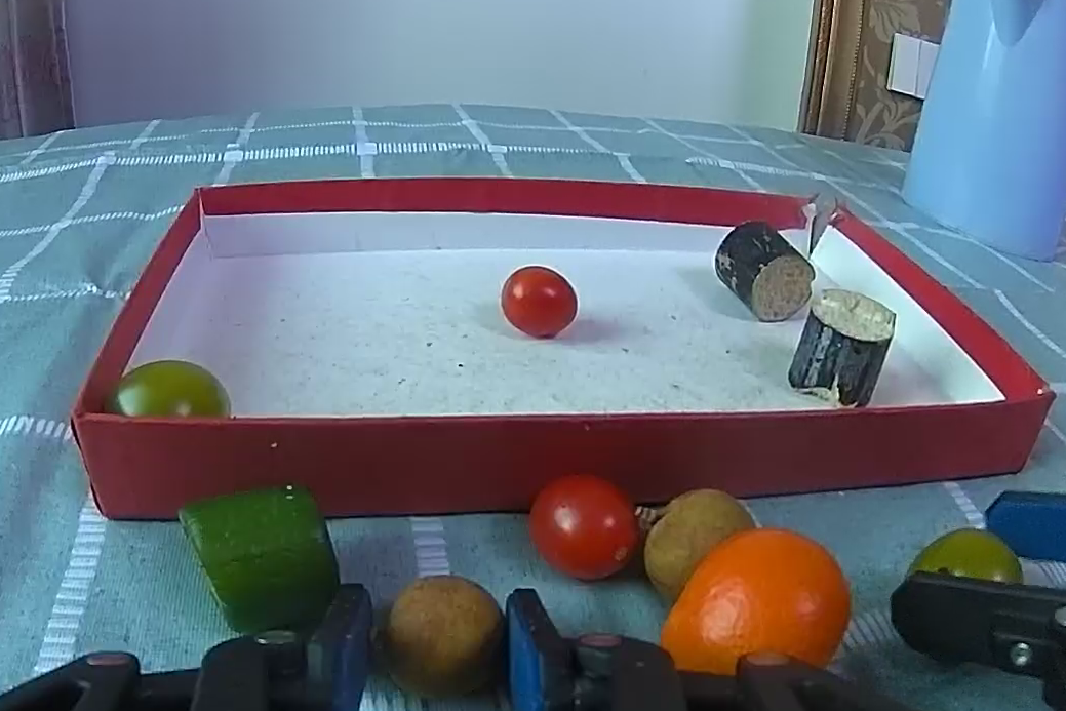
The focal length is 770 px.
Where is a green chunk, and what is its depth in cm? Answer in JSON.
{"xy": [262, 558], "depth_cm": 15.4}
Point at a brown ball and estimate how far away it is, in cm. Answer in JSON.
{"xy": [441, 633], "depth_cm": 14.0}
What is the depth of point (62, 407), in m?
0.23
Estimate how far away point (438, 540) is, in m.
0.19
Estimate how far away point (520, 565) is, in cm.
18.7
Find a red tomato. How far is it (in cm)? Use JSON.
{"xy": [539, 300], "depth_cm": 27.0}
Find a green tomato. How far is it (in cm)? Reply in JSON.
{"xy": [966, 558], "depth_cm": 15.1}
